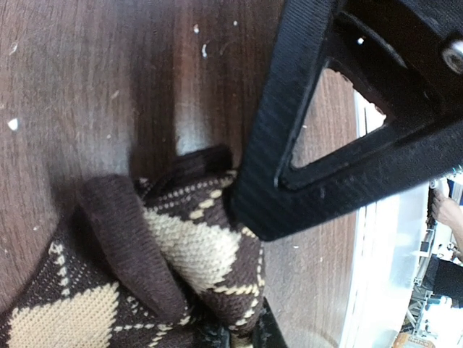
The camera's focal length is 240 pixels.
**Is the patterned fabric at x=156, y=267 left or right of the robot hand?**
It's left for the patterned fabric at x=156, y=267.

